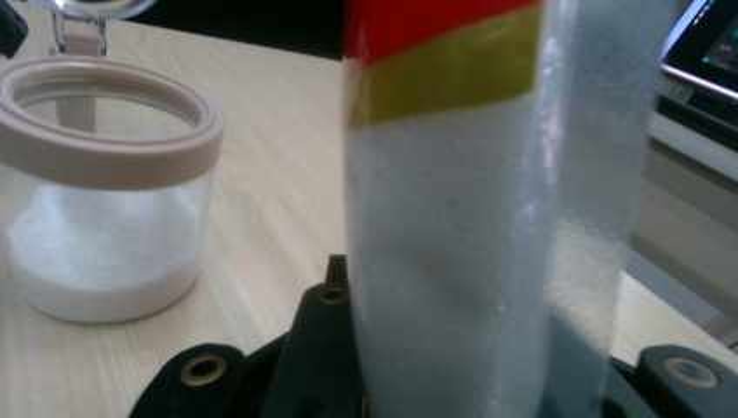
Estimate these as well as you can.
From the camera's point of view, how much farther is the spot at (x=131, y=53) than the spot at (x=68, y=121)? (Unit: centimeters) Don't use digits. Answer: twenty-five centimetres
From the camera's point of view, how much farther is the spot at (x=735, y=166) than the spot at (x=698, y=399)? (Unit: centimeters) Don't use digits. Answer: sixty-six centimetres
is the spot at (x=194, y=136) behind the spot at (x=124, y=72) depth-wise Answer: no
Give me the range from the camera to the spot at (x=107, y=262). (Unit: centimeters) Don't use digits. Answer: fifteen centimetres
